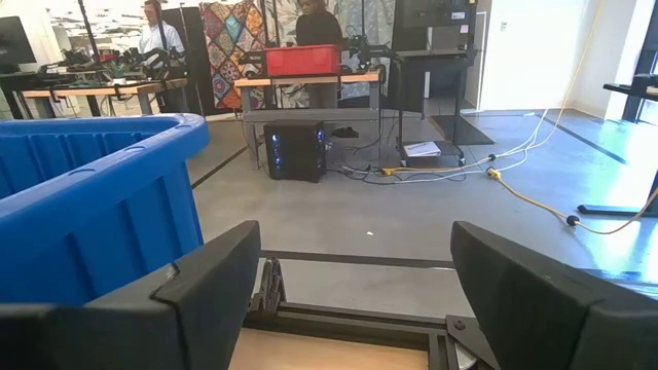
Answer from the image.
I want to touch the bin at (74, 194). How should I move, in my own frame? Report lengths in cm.

left 10.9; up 0.7; forward 2.2

